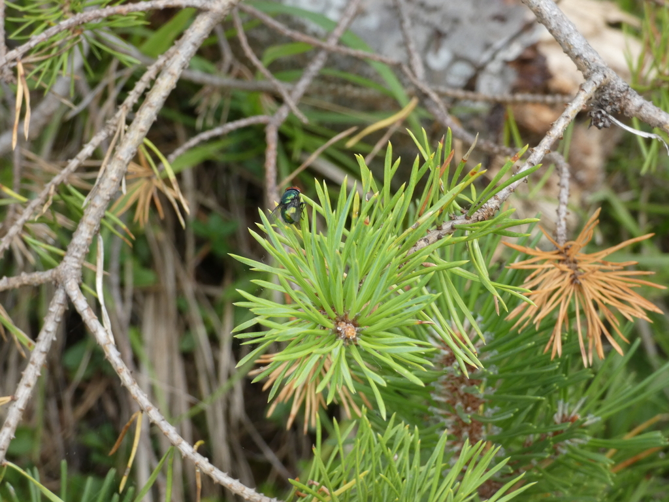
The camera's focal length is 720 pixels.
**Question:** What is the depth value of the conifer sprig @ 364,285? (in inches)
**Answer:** Approximately 6.8in.

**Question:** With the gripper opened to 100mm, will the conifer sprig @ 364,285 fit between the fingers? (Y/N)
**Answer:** Y.

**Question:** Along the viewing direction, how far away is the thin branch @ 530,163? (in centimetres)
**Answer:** Roughly 18.2cm from the viewpoint.

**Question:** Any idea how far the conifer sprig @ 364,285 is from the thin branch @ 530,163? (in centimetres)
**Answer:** About 5.3cm.

